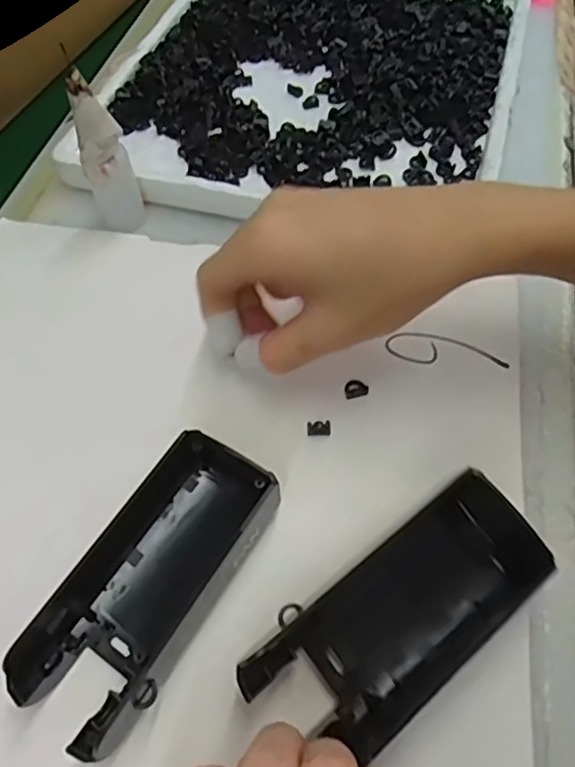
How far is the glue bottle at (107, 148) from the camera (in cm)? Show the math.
Endpoints: (62, 43), (119, 231)
Real size ≈ 10.2 cm
Apparent size = √((119 - 62)² + (231 - 43)²) = 196 px
Focal length ≈ 610 px
Distance from the camera = focal length · real size / apparent size = 610 · 10.2 / 196 = 31.7 cm
